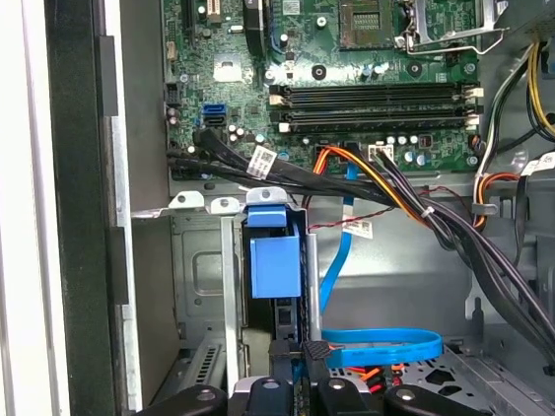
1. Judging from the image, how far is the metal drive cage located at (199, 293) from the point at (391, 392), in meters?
0.234 m
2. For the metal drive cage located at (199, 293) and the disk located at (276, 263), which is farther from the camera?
The metal drive cage
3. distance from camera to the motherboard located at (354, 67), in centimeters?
30.4 cm
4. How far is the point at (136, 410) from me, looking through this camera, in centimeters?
15.9 cm
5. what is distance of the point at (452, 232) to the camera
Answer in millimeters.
253 mm
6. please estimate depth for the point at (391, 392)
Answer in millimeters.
110 mm
